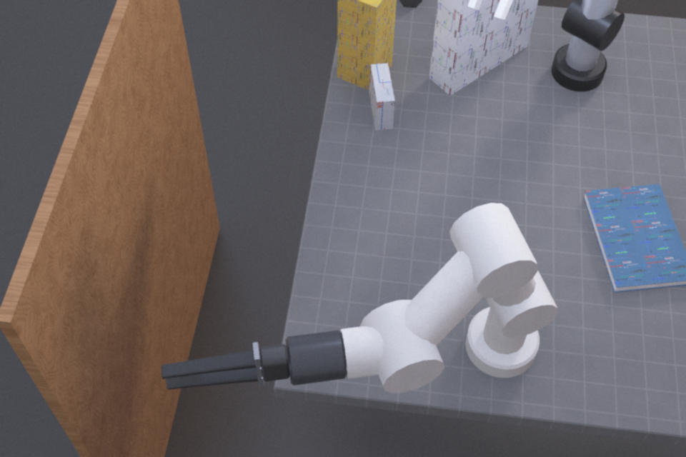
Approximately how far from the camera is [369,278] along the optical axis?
1.408 meters

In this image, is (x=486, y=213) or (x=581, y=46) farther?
(x=581, y=46)

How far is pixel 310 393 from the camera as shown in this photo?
51.44 inches

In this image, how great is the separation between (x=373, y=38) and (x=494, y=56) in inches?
9.51

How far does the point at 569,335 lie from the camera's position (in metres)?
1.356

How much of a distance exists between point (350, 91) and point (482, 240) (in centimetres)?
62.2

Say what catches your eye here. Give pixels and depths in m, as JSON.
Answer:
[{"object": "box", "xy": [381, 96], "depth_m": 1.519}]

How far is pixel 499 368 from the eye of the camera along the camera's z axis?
129.1 centimetres

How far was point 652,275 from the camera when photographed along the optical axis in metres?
1.396

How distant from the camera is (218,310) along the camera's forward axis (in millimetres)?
2385

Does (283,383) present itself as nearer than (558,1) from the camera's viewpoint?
Yes

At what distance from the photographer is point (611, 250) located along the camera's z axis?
4.660 feet

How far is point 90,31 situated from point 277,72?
24.48 inches

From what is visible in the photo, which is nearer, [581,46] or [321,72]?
[581,46]

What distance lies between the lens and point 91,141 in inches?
57.06

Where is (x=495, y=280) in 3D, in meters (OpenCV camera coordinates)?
(0.175, 0.060, 1.074)

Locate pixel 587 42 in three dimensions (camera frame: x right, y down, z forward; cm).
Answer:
(40.3, -30.6, 153.8)

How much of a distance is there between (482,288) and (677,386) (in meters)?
0.414
